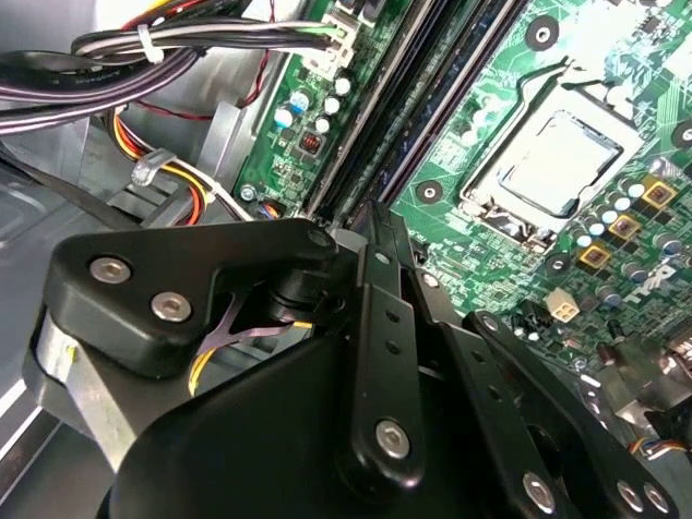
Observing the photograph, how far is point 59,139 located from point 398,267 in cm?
13.0

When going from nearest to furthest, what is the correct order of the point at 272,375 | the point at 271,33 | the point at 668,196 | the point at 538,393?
1. the point at 272,375
2. the point at 538,393
3. the point at 271,33
4. the point at 668,196

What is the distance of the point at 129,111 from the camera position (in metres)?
0.20

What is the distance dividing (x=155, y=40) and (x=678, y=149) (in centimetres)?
20.1

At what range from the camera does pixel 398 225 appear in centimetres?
16.0

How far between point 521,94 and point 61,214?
0.17 meters

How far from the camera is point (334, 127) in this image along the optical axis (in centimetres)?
17.9

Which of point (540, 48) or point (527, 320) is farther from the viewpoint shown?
point (527, 320)

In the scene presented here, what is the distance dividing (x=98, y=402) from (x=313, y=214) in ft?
0.44

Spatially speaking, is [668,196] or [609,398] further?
[609,398]

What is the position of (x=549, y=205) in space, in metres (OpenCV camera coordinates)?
(0.090, -0.024, 0.190)

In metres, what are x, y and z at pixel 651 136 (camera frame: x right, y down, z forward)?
(0.125, -0.050, 0.175)

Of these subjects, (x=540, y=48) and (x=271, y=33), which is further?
(x=540, y=48)

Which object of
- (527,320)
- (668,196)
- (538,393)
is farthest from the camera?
(527,320)

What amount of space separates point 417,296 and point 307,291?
1.30 inches

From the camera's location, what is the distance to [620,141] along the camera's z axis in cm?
17.2

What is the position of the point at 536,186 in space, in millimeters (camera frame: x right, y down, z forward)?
(82, -31, 186)

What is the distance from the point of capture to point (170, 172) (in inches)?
7.16

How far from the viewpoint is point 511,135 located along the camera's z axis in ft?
0.58

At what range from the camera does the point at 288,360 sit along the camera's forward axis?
3.16 inches

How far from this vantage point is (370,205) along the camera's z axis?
16.7cm

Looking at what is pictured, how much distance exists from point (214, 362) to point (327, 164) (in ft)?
0.50

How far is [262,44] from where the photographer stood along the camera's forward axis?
0.420 feet
